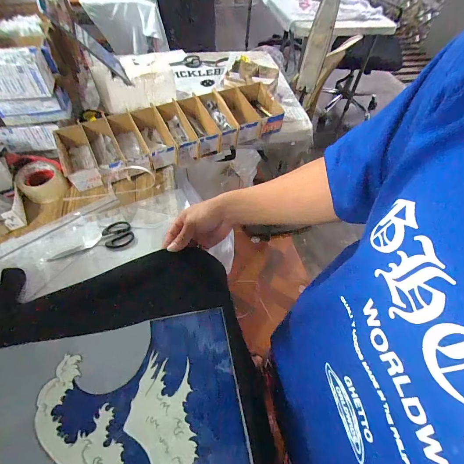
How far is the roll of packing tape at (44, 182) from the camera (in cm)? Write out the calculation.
Edges: (15, 182), (68, 183)
Real size ≈ 13.3 cm
Size in pixels = √((68 - 15)² + (183 - 182)²) = 53 px
Focal length ≈ 280 px
Distance from the camera = focal length · real size / size in pixels = 280 · 13.3 / 53 = 70.3 cm
